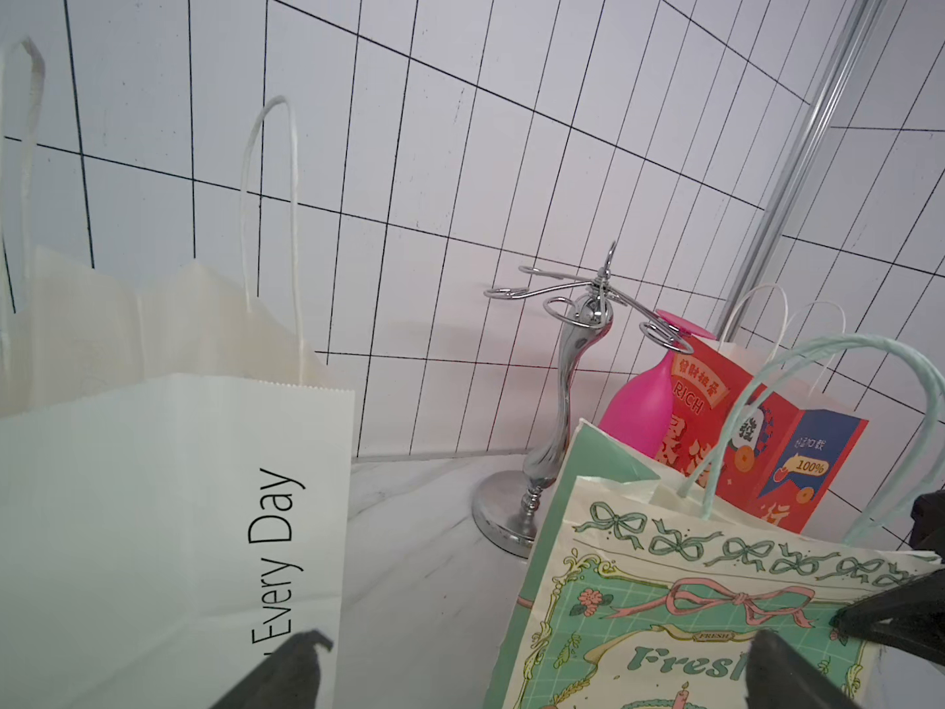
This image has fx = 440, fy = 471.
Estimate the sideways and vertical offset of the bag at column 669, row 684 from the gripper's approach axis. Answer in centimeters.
Move 7.6 cm to the right and 13.1 cm down.
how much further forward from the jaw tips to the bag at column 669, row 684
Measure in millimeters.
Something like 75 mm.
